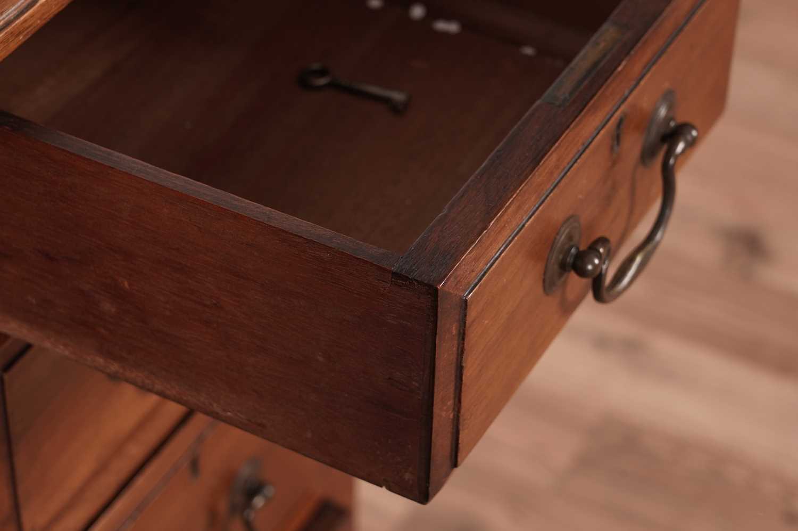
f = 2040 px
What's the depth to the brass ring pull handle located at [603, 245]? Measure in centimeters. 74.1 cm
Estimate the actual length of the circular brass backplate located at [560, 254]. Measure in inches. 1.2 in
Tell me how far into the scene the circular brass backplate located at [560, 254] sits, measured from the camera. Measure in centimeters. 73.3 cm
